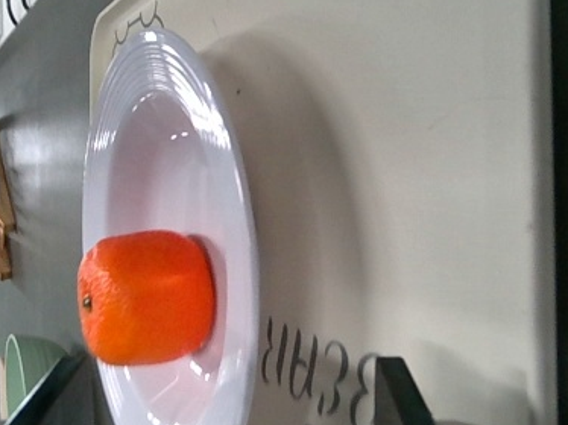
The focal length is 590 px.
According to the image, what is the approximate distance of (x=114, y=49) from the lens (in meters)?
0.400

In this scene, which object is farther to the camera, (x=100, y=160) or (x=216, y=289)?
(x=100, y=160)

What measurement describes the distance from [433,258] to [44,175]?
1.893 feet

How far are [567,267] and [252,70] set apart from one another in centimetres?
15.2

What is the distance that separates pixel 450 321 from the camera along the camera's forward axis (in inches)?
6.60

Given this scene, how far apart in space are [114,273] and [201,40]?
122mm

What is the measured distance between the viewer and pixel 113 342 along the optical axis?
268 millimetres

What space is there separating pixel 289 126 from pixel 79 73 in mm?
338

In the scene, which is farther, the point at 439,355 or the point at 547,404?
the point at 439,355

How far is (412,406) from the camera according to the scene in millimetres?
129

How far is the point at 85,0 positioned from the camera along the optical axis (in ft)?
1.532

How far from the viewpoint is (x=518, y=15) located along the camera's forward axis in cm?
14.4

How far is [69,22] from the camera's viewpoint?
522mm

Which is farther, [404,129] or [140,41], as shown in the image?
[140,41]

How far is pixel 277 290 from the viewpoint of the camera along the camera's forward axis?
0.795ft

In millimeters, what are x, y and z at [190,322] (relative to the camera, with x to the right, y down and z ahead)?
(-44, 51, 278)

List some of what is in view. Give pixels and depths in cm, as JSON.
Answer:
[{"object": "orange", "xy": [149, 298], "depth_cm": 26.7}, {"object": "plate", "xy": [166, 161], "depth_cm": 32.8}]

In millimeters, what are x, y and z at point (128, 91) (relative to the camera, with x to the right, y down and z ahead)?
(-83, -65, 307)
